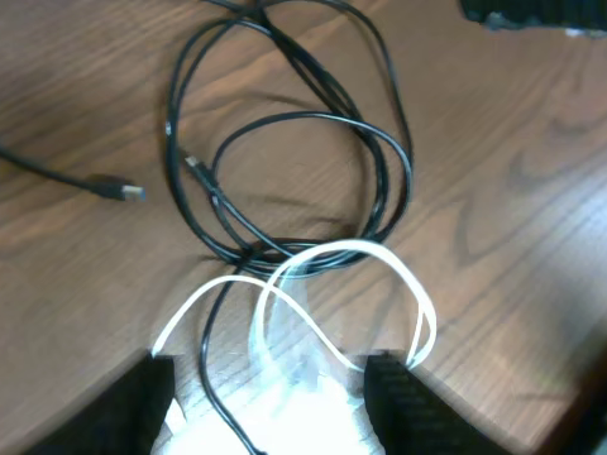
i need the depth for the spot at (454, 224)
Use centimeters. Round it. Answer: 36
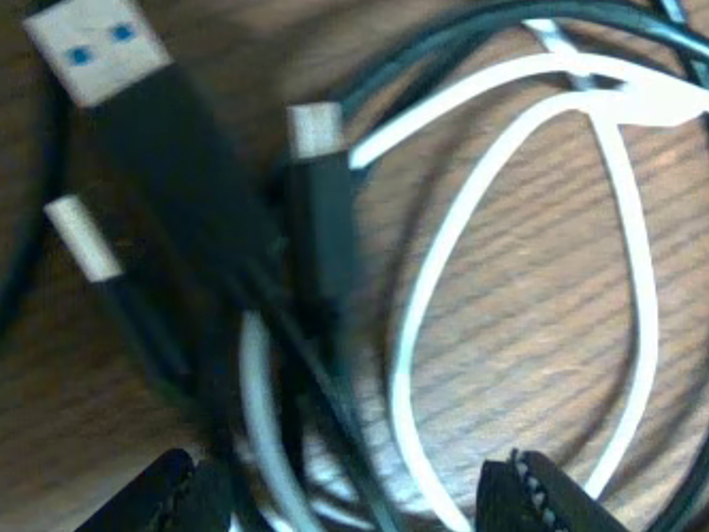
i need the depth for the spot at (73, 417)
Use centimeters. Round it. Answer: 11
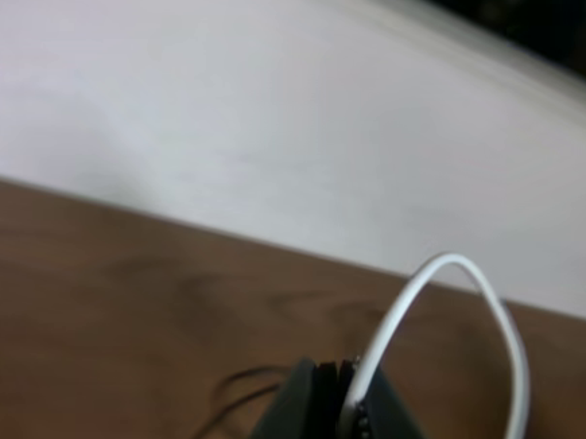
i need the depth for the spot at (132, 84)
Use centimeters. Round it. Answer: 49
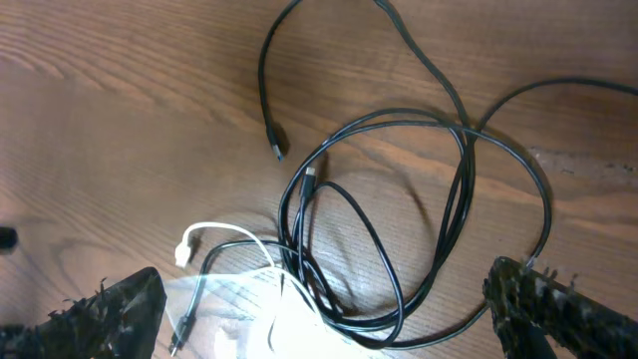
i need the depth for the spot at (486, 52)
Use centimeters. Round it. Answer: 28
